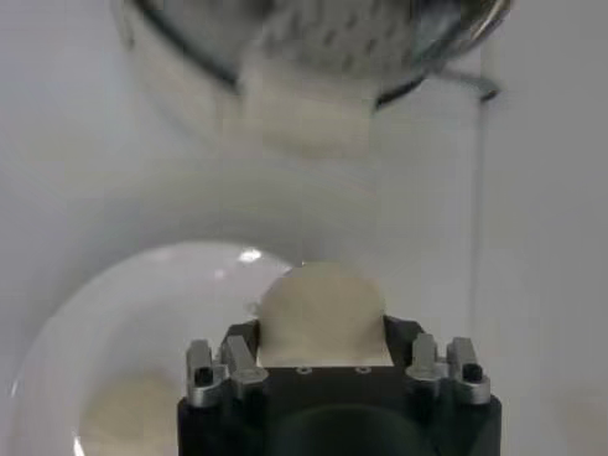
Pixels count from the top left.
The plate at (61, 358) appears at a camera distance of 356 mm.
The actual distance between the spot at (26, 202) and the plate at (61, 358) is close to 141 mm.
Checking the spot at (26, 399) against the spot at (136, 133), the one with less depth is the spot at (26, 399).
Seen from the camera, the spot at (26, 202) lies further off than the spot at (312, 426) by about 234 mm.
